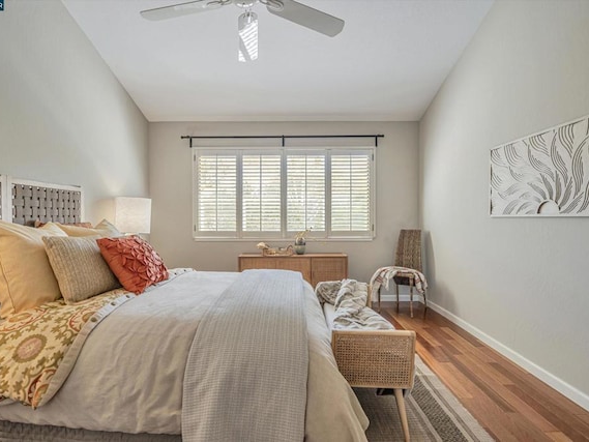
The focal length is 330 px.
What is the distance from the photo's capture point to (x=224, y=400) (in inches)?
48.9

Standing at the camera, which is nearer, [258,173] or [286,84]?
[286,84]

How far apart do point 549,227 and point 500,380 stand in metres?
1.14

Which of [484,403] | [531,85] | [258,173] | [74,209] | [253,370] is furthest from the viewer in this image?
[258,173]

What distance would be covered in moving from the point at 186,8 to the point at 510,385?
3259 mm

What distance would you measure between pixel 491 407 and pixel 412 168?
10.8ft

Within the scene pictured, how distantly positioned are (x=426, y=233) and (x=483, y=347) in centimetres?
176

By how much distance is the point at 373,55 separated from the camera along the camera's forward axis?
11.5 ft

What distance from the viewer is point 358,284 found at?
2534 mm

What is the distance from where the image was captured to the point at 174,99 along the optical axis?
13.7ft

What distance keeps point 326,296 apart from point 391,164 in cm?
272

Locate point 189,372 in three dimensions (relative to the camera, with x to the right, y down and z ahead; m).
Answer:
(-0.41, 0.59, 1.28)

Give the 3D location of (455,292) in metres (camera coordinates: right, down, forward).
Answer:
(1.79, 0.79, 3.64)

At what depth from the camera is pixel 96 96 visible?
3.36 m

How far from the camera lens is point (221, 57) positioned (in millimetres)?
3497

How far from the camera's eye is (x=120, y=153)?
383 centimetres

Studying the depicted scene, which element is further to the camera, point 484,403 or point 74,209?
point 74,209

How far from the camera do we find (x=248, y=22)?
213 centimetres

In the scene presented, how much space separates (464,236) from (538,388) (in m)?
1.58

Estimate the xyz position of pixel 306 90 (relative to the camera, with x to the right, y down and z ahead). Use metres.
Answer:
(0.15, -1.61, 4.03)

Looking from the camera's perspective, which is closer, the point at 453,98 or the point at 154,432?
the point at 154,432

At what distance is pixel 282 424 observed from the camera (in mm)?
1220

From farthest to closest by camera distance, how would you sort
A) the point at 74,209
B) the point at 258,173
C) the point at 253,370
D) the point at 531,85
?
the point at 258,173, the point at 74,209, the point at 531,85, the point at 253,370
